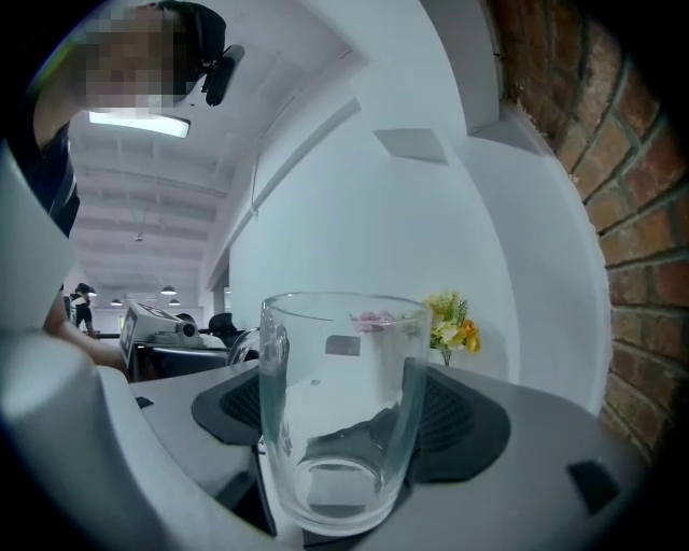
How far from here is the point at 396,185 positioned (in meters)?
0.514

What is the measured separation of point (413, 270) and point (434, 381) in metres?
0.441

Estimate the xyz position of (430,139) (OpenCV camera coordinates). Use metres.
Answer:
(0.235, -0.385, 0.339)

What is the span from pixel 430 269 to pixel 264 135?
2219 mm

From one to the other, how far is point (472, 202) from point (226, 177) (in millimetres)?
3268

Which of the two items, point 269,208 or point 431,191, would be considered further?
point 269,208

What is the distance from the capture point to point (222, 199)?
2470mm

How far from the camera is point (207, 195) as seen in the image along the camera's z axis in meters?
2.353

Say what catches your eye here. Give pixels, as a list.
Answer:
- glass cup (339, 410)
- long glowing ceiling lamp (139, 123)

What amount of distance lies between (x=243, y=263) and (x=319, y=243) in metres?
1.146

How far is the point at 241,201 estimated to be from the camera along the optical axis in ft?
5.099

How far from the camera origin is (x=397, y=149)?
46.3 cm

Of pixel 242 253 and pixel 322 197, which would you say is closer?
pixel 322 197

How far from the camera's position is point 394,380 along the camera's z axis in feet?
0.195

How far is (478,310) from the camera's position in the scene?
343mm

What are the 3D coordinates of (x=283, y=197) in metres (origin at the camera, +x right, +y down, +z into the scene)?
(-0.430, -0.561, 1.025)

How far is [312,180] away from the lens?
82.7 cm
